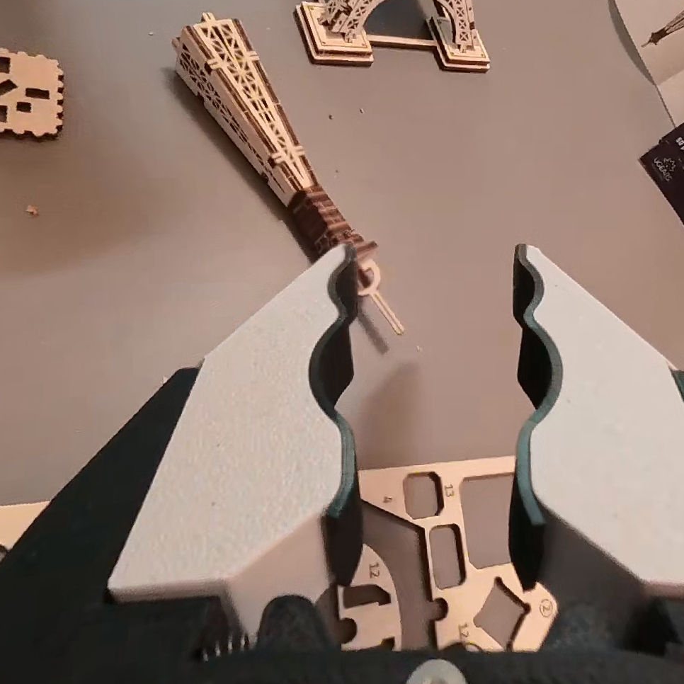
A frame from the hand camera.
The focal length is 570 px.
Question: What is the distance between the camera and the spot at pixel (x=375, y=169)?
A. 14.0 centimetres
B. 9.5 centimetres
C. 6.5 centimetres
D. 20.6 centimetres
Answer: D

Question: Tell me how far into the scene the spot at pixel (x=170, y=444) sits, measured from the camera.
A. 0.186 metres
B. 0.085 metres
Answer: B

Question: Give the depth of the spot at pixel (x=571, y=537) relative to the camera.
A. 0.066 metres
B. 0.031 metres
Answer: A

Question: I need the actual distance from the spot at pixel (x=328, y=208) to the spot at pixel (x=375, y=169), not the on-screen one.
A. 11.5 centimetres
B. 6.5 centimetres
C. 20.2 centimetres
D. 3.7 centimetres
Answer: D

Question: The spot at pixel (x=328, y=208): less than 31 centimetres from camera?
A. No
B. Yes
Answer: B

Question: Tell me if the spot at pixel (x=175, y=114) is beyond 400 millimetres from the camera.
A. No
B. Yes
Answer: A

